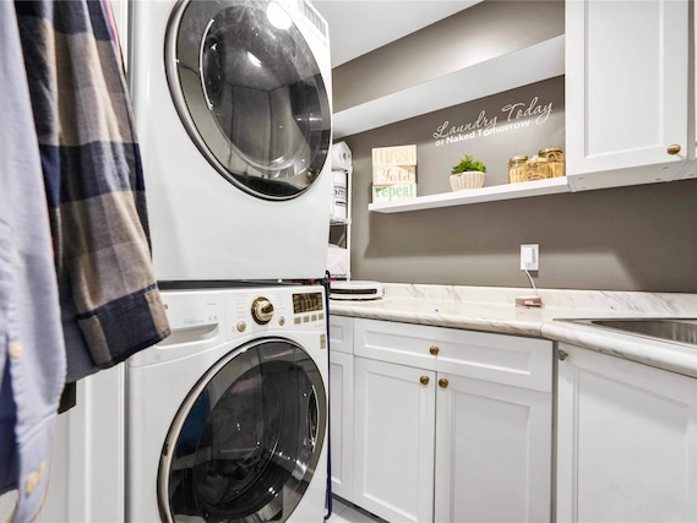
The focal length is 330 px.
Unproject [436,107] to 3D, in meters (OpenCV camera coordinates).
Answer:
(0.51, -0.90, 1.97)

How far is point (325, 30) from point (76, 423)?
1339 mm

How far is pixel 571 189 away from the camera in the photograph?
153 cm

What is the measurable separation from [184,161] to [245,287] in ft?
1.25

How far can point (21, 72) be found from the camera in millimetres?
289

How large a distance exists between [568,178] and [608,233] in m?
0.38

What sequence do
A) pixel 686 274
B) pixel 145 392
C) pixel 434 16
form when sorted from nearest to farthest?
pixel 145 392, pixel 686 274, pixel 434 16

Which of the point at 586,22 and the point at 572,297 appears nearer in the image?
the point at 586,22

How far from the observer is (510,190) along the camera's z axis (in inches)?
61.8

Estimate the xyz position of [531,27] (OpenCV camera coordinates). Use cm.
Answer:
(78, -101, 148)

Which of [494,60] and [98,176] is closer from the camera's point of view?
[98,176]

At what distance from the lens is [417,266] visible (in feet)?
6.69

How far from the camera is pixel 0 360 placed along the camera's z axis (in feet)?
0.84

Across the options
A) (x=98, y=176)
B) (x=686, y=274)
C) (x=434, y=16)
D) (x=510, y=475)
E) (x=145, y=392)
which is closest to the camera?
(x=98, y=176)

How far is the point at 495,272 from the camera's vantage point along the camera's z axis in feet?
5.88

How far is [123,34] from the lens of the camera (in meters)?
0.65

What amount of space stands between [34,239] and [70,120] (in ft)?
0.55

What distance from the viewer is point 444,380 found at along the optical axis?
1.21 meters

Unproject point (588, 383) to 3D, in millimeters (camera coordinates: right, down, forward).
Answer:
(635, 326, 926)

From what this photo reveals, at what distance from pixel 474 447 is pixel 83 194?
1.28 meters

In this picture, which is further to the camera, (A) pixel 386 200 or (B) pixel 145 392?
(A) pixel 386 200

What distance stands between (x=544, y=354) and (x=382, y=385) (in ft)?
1.92

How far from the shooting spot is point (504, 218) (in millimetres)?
1779
